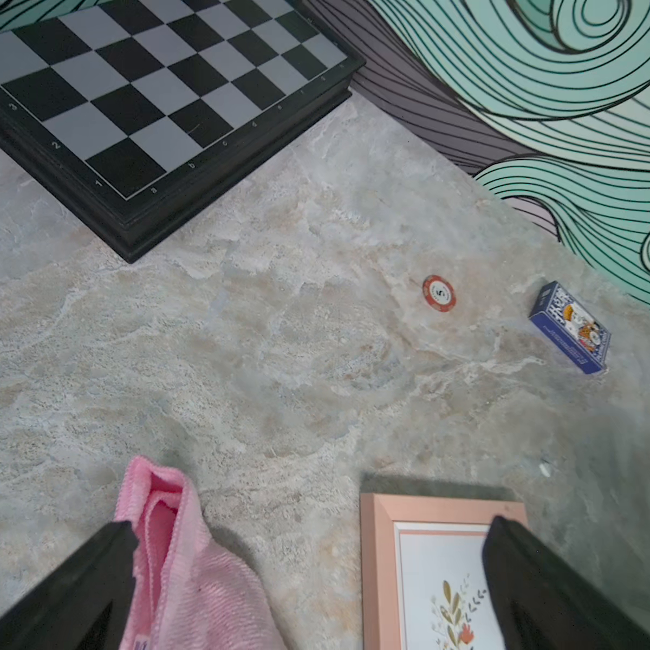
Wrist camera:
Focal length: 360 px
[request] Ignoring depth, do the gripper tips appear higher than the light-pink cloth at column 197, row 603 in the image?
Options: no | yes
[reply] yes
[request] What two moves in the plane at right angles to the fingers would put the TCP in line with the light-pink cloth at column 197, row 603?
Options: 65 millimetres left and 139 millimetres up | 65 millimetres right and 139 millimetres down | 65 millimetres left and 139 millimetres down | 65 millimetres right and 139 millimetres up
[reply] 65 millimetres left and 139 millimetres down
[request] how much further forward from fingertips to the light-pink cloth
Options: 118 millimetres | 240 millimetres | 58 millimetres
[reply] 58 millimetres
